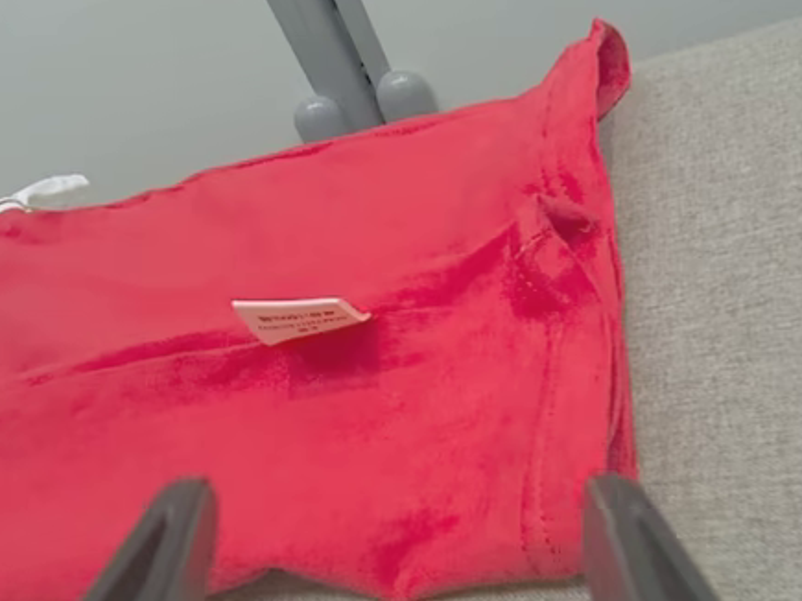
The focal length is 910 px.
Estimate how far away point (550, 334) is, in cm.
20.6
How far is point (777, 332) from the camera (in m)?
0.20
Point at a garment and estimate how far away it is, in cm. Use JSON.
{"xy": [310, 419], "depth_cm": 22.1}
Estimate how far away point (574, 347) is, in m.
0.20
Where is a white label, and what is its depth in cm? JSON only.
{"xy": [297, 321], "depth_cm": 22.4}
